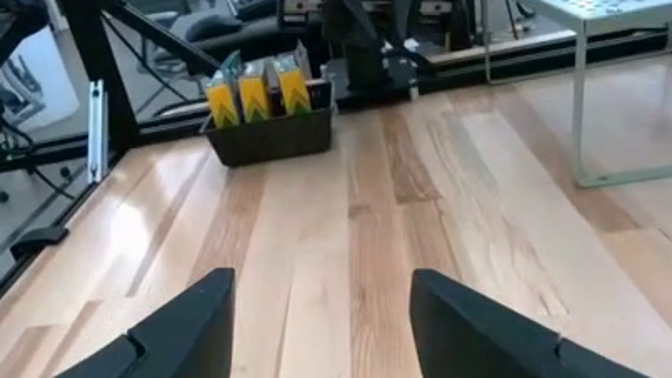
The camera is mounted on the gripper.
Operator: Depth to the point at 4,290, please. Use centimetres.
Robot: 45.9 cm.
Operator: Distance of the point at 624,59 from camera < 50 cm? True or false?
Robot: False.
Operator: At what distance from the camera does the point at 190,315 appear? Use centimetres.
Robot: Somewhere near 8.0 cm.
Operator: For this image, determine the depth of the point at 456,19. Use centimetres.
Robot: It's about 58.2 cm away.
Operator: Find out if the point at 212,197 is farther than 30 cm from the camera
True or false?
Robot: True.
